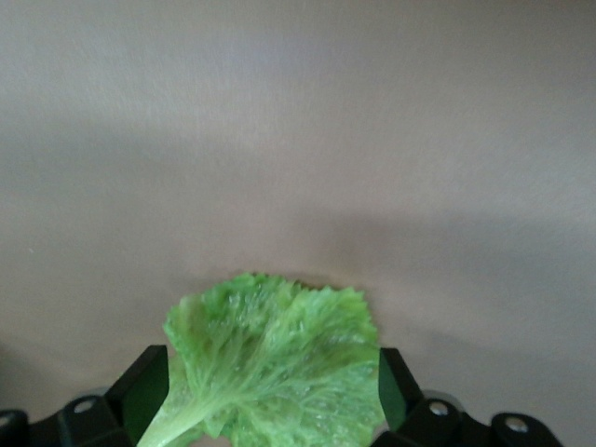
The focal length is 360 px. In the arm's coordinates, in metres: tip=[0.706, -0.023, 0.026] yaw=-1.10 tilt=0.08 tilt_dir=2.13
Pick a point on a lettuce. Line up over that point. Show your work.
Lettuce: at (274, 365)
Going straight down, the gripper lands at: (280, 342)
Gap right in the picture ≈ -0.003 m
Gap up in the picture ≈ -0.012 m
Picture right, in the arm's axes = (cos(yaw), sin(yaw)) = (cos(-1.10), sin(-1.10)) = (0.454, -0.891)
Picture up, in the arm's axes = (-sin(yaw), cos(yaw)) = (0.891, 0.454)
Move = gap right × picture right + gap up × picture up = -0.003 × (0.454, -0.891) + (-0.012) × (0.891, 0.454) = (-0.012, -0.003) m
Goal = tip + move = (0.706, -0.023) + (-0.012, -0.003) = (0.694, -0.026) m
Distance to move = √((-0.012)² + (-0.003)²) = 0.012 m
Lined up before moving (within 0.02 m)? 0.012 < 0.02, so yes
